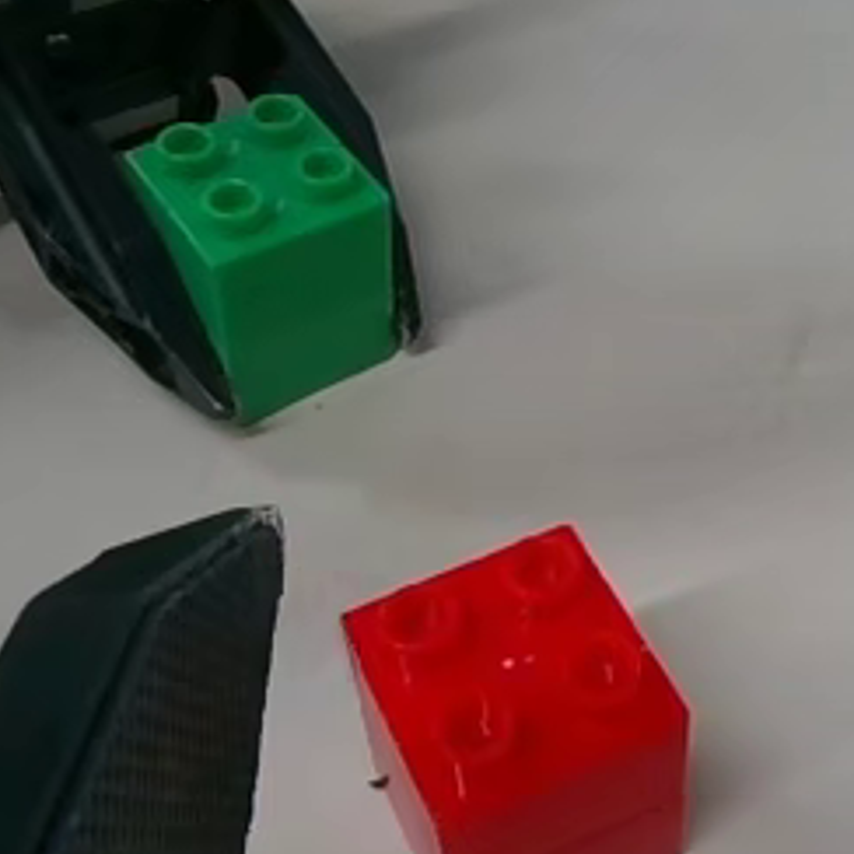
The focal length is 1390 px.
- Would the green cube located at (271, 211) be right of centre in a horizontally flipped copy of this image?
(a) yes (b) no
- a
- Could the gripper sweep through the whole right half of the photo and hit the green cube located at (271, 211)?
(a) no (b) yes
- a
